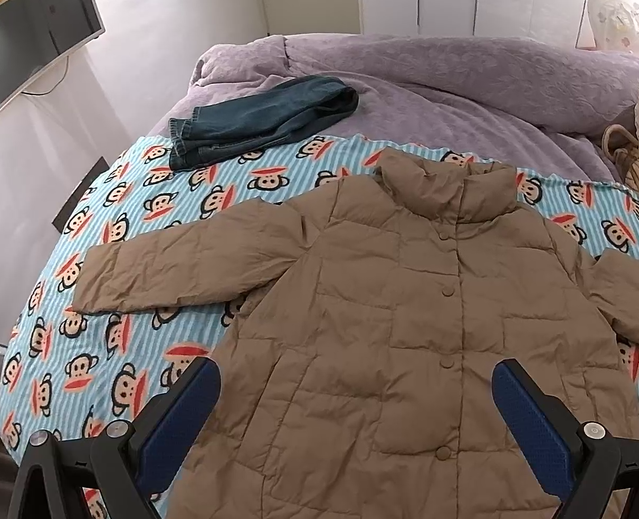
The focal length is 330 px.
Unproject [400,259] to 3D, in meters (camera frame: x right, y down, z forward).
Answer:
(0.110, 0.000, 0.431)

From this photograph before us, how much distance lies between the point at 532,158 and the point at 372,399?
0.604m

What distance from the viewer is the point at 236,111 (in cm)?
72.0

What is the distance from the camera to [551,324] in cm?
33.2

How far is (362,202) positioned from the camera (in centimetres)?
48.0

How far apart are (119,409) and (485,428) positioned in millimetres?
469

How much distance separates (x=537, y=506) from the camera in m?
0.205

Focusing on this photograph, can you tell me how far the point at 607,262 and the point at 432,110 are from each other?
20.81 inches

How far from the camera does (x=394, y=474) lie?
26.3cm

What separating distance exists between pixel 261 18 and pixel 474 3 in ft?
5.786

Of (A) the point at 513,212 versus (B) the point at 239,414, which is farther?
(A) the point at 513,212

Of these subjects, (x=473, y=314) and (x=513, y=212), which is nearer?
(x=473, y=314)

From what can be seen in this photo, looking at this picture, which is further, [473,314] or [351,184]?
[351,184]

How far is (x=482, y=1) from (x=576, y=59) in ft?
4.650

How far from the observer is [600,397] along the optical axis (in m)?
0.256

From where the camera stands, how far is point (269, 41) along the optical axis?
36.48 inches

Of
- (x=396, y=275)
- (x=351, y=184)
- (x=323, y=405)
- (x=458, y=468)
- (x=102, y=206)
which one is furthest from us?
(x=102, y=206)

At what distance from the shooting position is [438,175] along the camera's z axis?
0.476 metres

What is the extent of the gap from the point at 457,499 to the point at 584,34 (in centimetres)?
248.2

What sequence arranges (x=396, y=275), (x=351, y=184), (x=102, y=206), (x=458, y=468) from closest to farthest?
(x=458, y=468), (x=396, y=275), (x=351, y=184), (x=102, y=206)

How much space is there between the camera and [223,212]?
20.30 inches

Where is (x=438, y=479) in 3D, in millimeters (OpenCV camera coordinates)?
(111, 217, 250)

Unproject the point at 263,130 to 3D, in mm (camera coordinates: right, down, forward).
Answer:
(-129, -283, 670)
